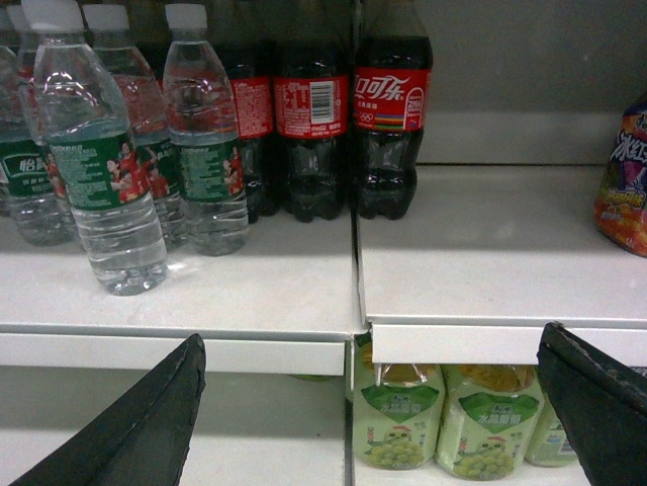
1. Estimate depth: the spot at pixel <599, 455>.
I'd say 7.8 centimetres.
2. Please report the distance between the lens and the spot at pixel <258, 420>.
Around 54.2 centimetres.
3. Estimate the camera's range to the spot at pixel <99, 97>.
It's roughly 28.5 centimetres from the lens.
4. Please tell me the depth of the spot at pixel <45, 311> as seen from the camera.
Estimated at 34.2 centimetres.
